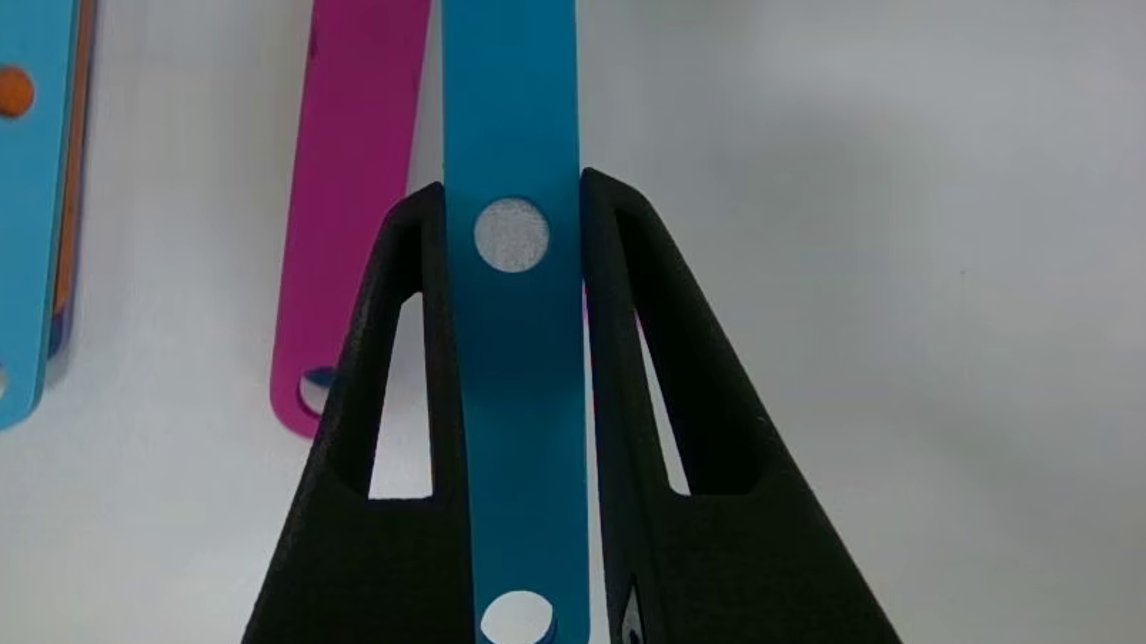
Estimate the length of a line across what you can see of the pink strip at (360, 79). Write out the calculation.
Actual span ≈ 2.0 cm
Endpoints: (305, 73), (421, 86)
Span in the image = √((421 − 305)² + (86 − 73)²) = 117 px
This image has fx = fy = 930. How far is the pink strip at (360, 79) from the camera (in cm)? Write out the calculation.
Depth = focal length × actual span ÷ span in the image = 930 × 2.0 ÷ 117 = 15.9 cm
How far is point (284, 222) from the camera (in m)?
0.172
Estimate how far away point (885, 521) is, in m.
0.175
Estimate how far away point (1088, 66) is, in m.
0.167
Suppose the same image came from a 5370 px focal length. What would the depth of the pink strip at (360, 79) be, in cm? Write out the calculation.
Depth = focal length × actual span ÷ span in the image = 5370 × 2.0 ÷ 117 = 91.8 cm
